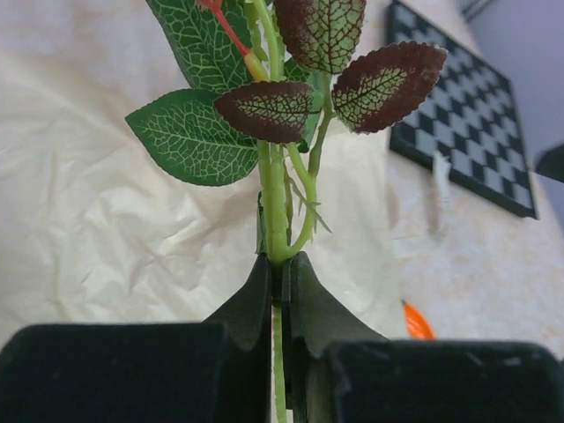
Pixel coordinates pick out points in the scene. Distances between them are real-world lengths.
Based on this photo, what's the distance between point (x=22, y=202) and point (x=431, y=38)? Looks like 0.651 m.
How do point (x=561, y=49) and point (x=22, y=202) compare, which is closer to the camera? Going with point (x=22, y=202).
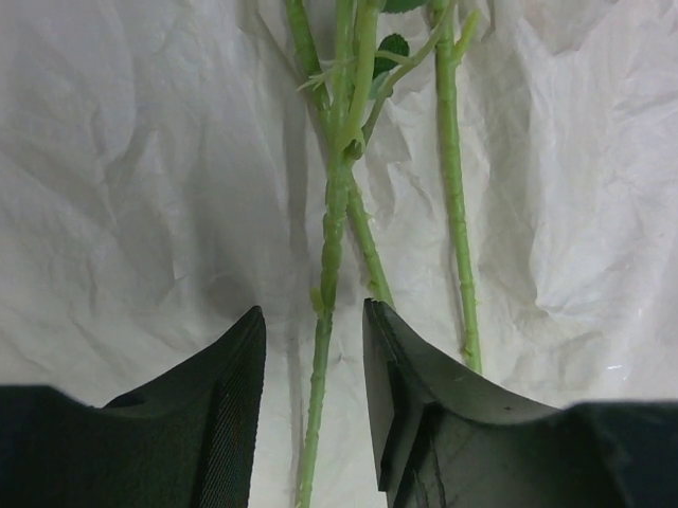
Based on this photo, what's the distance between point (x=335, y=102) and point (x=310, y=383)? Looks like 0.097 m.
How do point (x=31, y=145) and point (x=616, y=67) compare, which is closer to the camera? Going with point (x=31, y=145).
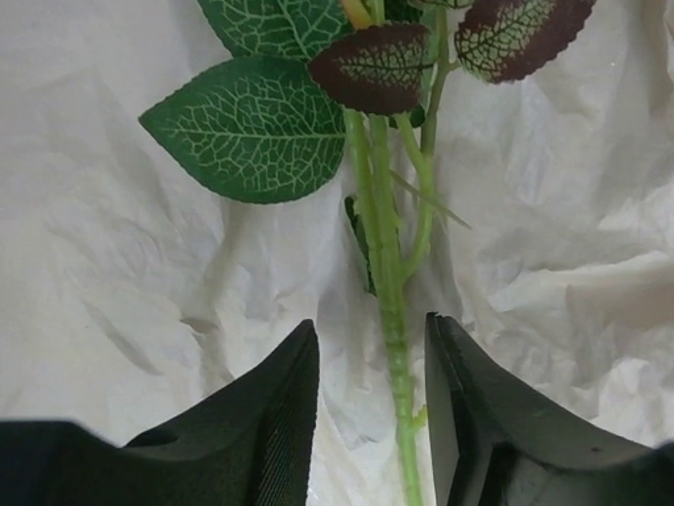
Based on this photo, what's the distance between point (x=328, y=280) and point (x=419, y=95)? Looks like 0.058 m.
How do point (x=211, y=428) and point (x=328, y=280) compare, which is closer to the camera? Going with point (x=211, y=428).
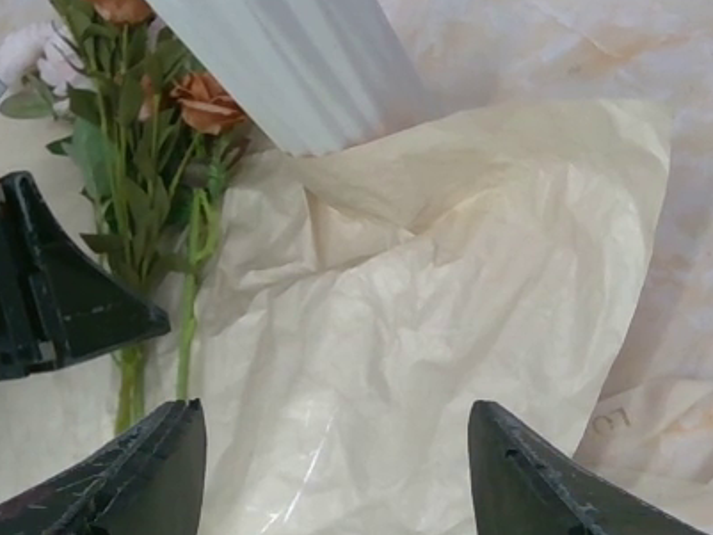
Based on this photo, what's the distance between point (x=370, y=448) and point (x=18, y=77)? Looks like 0.370 m.
